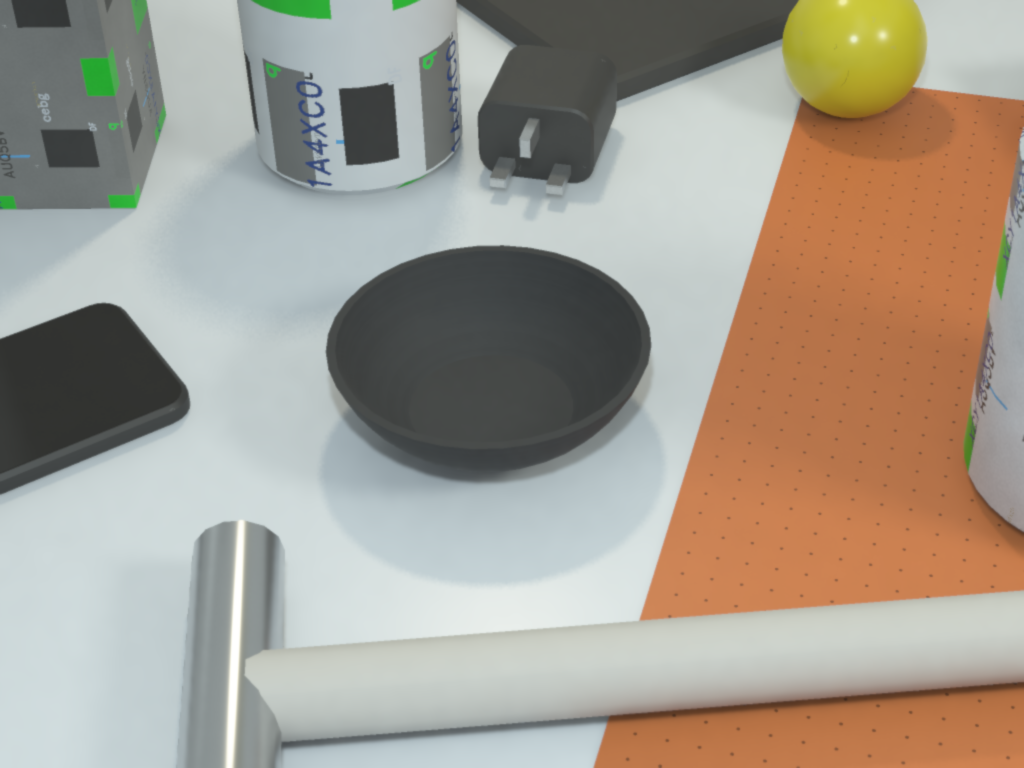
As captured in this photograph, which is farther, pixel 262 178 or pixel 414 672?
pixel 262 178

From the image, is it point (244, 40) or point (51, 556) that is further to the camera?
point (244, 40)

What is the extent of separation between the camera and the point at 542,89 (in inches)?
26.69

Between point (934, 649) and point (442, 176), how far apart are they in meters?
0.301

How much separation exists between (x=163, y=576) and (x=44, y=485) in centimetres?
6.0

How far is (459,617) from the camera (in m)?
0.517

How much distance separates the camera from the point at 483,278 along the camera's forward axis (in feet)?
1.982

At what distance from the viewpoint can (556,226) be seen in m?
0.667

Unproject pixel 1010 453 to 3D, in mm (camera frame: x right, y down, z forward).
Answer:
(146, 20, 520)

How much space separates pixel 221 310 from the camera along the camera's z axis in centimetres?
63.2

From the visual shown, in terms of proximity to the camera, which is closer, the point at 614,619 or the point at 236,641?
the point at 236,641

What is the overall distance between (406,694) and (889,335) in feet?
0.769

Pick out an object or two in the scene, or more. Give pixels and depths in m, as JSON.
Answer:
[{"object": "bowl", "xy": [488, 355], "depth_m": 0.603}, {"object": "ball", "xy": [854, 53], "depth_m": 0.680}]

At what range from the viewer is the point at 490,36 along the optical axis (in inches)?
30.65

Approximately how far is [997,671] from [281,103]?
13.27 inches

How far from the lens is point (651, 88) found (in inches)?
29.19

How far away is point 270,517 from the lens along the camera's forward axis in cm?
55.1

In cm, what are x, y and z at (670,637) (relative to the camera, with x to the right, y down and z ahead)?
(4.2, 6.8, 47.5)
